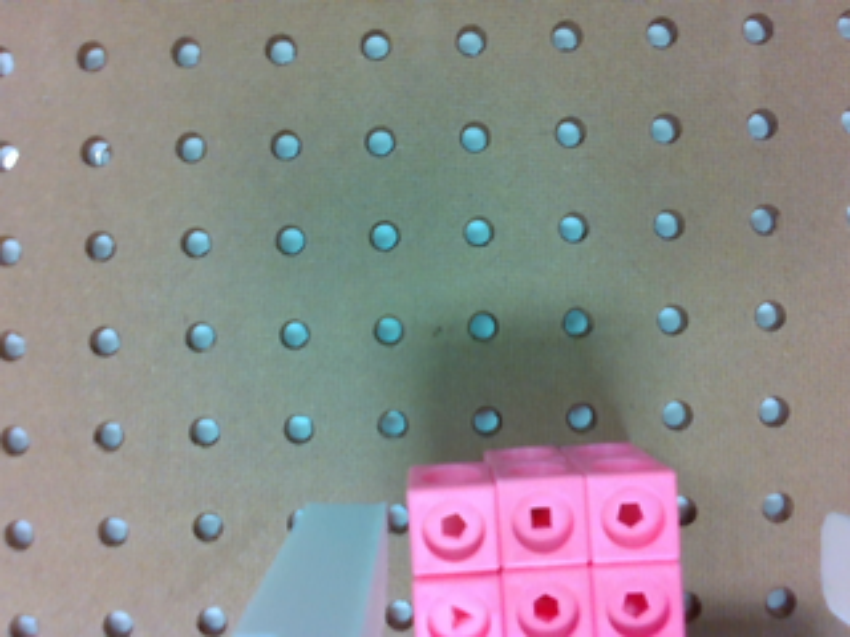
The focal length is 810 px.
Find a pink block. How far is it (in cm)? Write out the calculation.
Pixel: (450, 497)
Opposite edges: (449, 466), (455, 572)
Apparent span = √((455 − 449)² + (572 − 466)²) = 106 px
Real span ≈ 2.4 cm
Depth = focal length × real span ÷ apparent span = 810 × 2.4 ÷ 106 = 18.3 cm
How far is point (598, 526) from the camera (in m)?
0.17
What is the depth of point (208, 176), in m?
0.21
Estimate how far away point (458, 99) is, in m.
0.21
